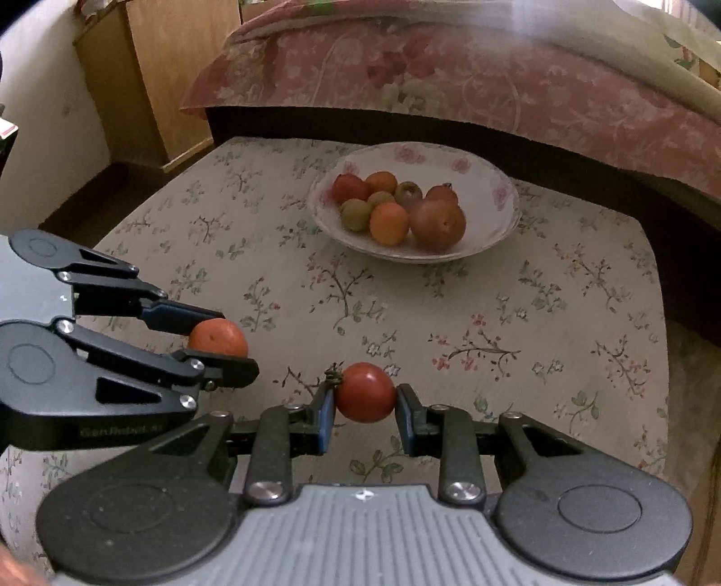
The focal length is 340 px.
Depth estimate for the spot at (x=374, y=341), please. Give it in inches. It's 8.6 inches away.
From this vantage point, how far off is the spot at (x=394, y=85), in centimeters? I'd estimate 31.0 centimeters.
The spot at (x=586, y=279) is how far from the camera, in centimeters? 23.6 centimeters.
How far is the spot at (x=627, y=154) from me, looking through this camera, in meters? The spot at (x=627, y=154) sits about 0.228 meters away.
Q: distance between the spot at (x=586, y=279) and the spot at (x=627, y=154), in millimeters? 151 millimeters
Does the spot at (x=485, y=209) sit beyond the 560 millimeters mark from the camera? no
